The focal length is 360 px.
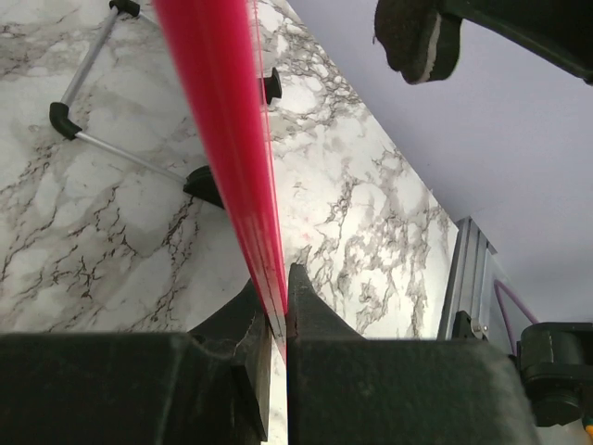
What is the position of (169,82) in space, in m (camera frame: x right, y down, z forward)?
(-0.115, -0.127, 0.318)

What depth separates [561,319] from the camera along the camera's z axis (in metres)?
0.671

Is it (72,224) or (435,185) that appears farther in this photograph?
(435,185)

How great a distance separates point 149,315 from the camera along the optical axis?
236 mm

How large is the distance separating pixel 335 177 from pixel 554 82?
31.6cm

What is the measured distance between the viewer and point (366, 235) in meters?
0.430

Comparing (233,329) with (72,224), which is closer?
(233,329)

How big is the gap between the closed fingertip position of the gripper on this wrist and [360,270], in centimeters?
26.2

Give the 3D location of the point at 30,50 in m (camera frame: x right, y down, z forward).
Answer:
(-0.186, -0.122, 0.248)

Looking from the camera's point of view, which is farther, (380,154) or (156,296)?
(380,154)

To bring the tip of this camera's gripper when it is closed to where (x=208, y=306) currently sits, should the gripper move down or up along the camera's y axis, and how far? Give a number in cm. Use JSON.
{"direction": "down", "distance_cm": 3.9}

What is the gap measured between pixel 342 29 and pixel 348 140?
18.6cm

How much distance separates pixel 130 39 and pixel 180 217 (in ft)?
0.542

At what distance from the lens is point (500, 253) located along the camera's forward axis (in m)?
0.655

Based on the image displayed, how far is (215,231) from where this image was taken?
29.4cm

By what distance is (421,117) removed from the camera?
22.21 inches

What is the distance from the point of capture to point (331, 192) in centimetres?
41.6

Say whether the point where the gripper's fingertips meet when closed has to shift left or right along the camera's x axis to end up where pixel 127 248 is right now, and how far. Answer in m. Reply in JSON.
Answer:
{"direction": "left", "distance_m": 0.109}

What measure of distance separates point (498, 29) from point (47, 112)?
0.266 m

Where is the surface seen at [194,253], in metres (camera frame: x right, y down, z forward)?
(-0.079, 0.020, 0.273)

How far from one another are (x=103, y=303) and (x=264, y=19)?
398 millimetres

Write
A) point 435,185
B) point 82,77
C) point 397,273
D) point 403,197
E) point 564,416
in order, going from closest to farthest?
1. point 82,77
2. point 564,416
3. point 397,273
4. point 403,197
5. point 435,185

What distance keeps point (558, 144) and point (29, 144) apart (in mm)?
607

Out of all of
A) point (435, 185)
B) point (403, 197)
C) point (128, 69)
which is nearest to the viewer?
point (128, 69)

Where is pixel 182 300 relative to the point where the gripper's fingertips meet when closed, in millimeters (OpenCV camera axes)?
(-76, 33, 105)

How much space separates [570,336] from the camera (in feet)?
1.182

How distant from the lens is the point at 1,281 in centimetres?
19.2
